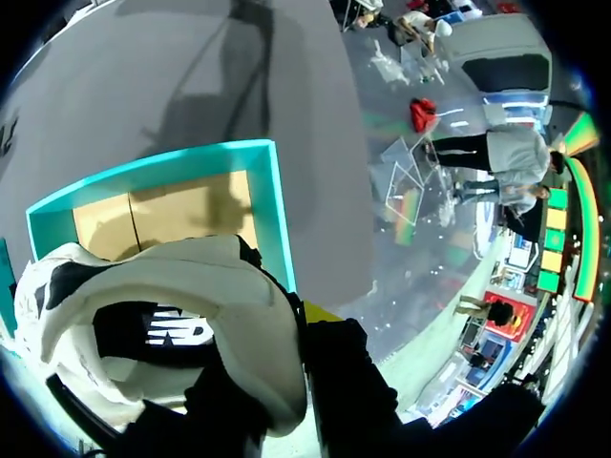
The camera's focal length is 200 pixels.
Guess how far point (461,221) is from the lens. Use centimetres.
Roughly 255.1 cm.
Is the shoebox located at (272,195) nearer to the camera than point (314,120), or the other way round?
The shoebox located at (272,195).
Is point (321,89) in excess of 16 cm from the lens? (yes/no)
Yes.
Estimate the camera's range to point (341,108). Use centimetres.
Roughly 39.1 cm.
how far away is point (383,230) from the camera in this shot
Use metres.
Roughly 1.636 m.
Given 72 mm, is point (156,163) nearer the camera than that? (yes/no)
No.
